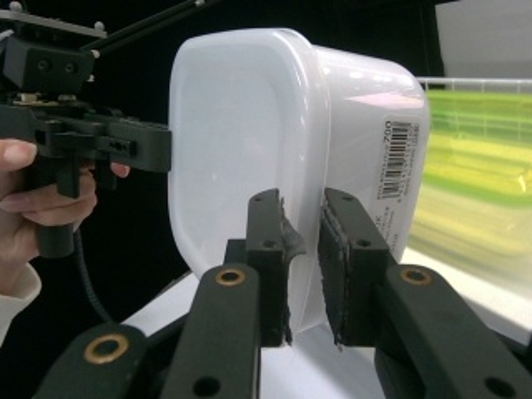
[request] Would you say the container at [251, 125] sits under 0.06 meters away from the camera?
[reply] no
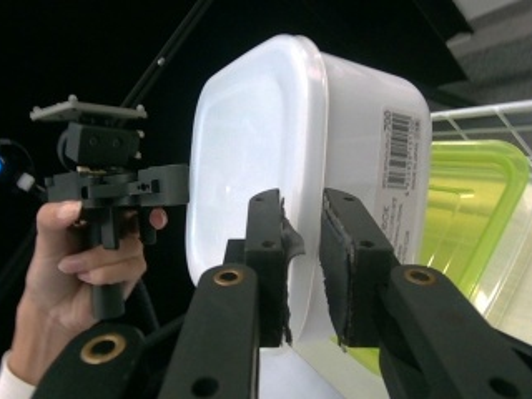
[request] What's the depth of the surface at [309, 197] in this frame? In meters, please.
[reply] 0.109 meters or so.
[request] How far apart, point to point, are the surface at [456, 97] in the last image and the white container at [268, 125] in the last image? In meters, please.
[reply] I get 1.594 meters.
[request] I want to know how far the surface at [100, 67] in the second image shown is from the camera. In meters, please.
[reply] 1.040 meters, roughly.
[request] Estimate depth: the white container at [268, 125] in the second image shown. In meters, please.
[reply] Approximately 0.134 meters.
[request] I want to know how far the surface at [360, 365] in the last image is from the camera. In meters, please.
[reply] It's about 0.205 meters away.
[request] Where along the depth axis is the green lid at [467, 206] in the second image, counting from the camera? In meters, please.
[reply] Maybe 0.205 meters.
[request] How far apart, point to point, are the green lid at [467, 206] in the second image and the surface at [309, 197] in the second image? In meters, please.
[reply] The distance is about 0.140 meters.
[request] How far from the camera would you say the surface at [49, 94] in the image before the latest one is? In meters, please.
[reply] Depth: 0.242 meters.
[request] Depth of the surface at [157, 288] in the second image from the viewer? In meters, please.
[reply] Somewhere near 1.181 meters.
